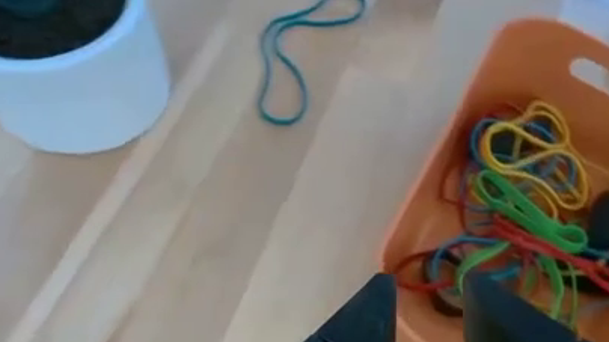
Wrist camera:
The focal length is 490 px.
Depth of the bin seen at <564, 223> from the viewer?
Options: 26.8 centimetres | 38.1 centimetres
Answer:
26.8 centimetres
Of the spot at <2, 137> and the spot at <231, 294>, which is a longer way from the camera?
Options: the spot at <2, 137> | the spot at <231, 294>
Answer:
the spot at <2, 137>
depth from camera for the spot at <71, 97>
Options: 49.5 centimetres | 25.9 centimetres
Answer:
25.9 centimetres
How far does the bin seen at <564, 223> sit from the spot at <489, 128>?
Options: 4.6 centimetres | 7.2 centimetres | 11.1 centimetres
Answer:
7.2 centimetres
